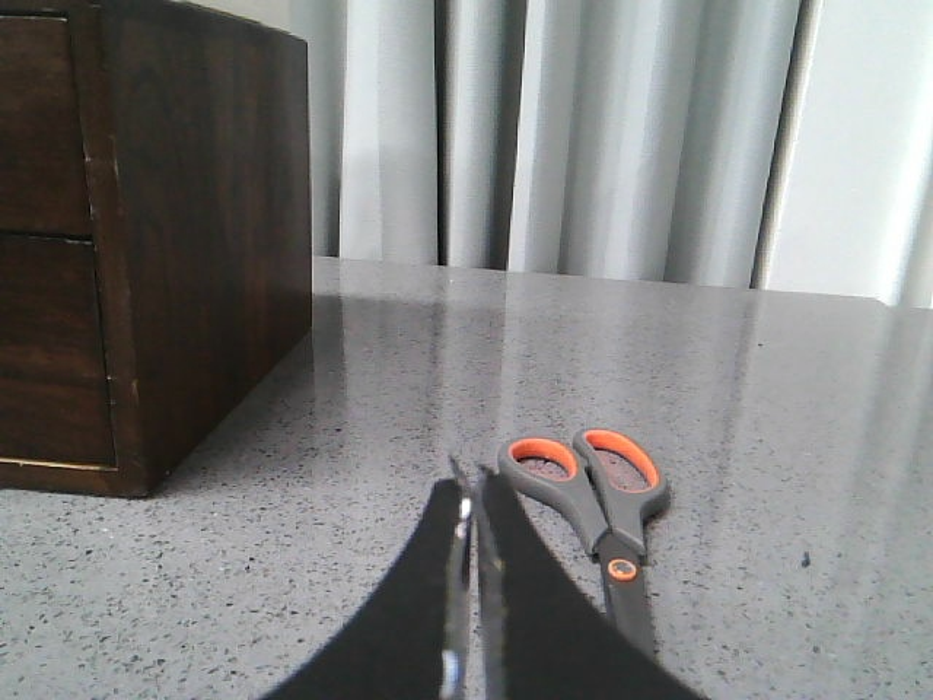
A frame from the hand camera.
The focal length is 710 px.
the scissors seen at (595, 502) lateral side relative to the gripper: right
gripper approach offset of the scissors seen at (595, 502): 6.6 in
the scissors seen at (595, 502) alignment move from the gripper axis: 2.2 in right, then 4.2 in down
